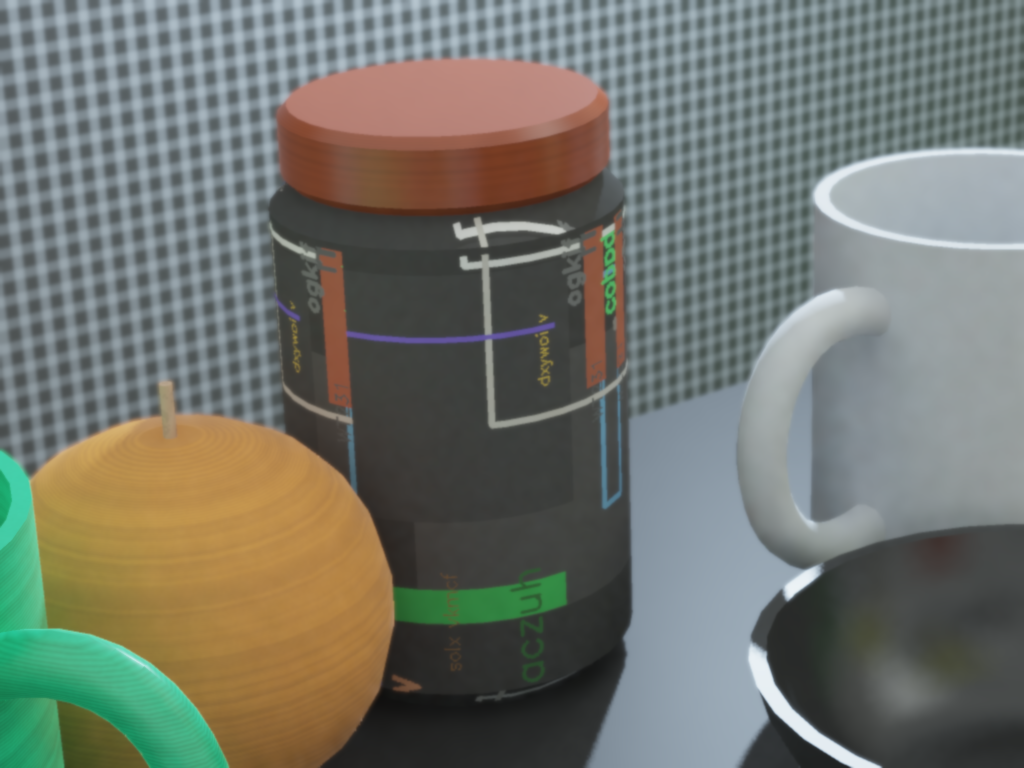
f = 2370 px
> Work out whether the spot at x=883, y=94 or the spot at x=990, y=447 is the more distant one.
spot at x=883, y=94
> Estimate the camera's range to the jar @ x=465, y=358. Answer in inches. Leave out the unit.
17.3
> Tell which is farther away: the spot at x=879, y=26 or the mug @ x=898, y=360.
spot at x=879, y=26
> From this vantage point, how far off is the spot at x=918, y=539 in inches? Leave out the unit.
18.2
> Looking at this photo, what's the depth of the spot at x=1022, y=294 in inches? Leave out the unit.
18.2
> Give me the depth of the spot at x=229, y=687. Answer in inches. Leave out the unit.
15.8
